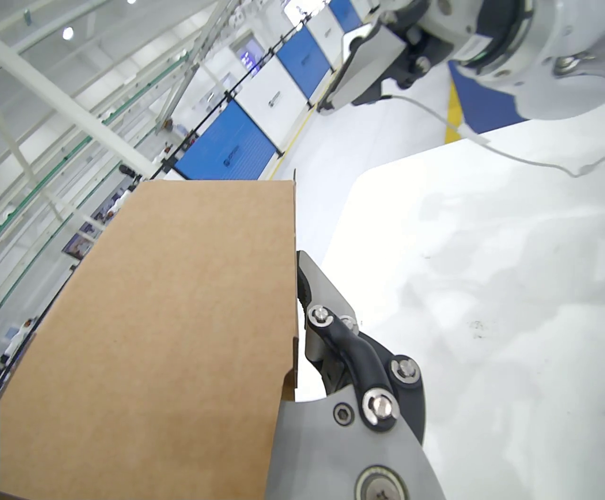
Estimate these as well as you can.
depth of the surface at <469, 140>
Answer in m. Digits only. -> 0.45
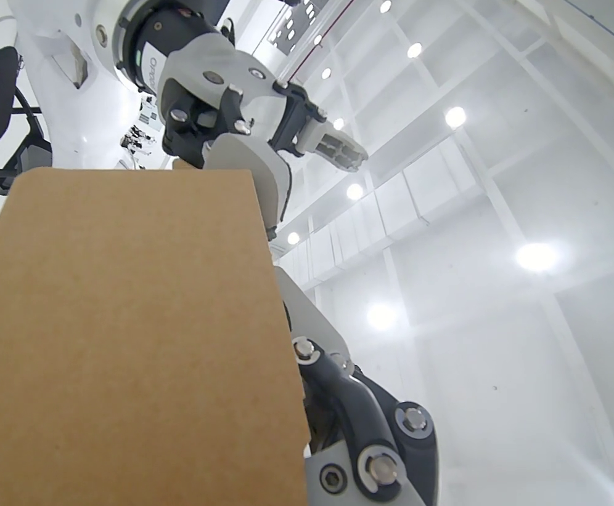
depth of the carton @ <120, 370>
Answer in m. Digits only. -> 0.06
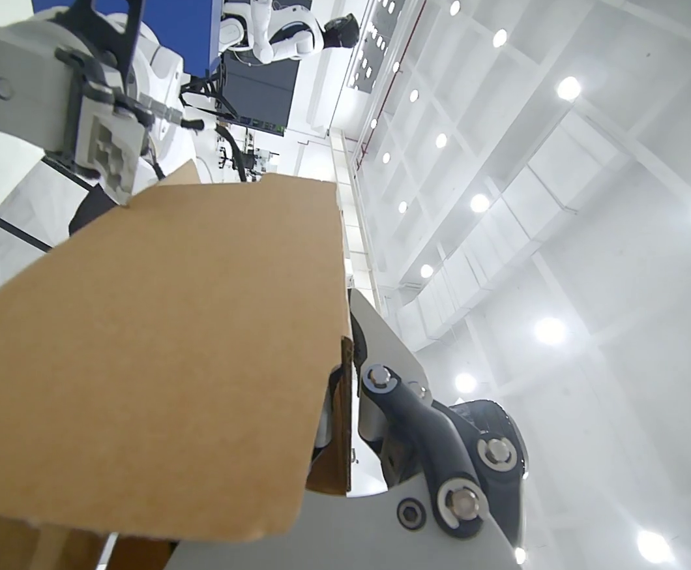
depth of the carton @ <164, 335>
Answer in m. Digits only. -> 0.08
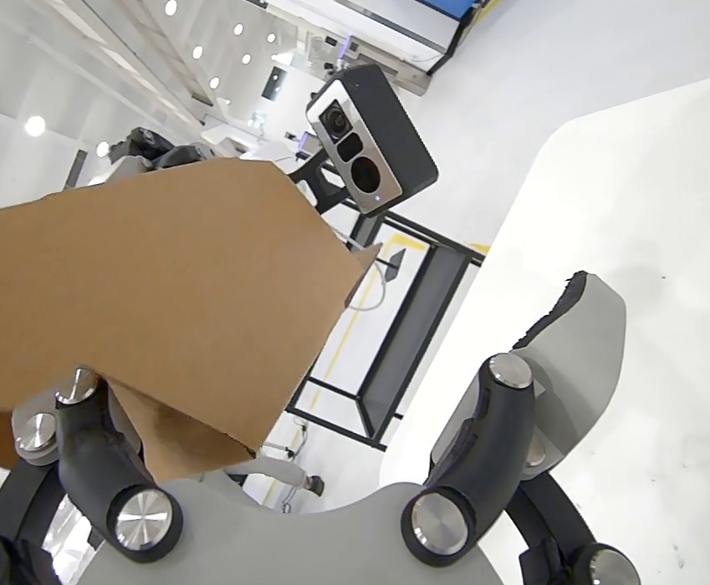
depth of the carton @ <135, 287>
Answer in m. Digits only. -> 0.09
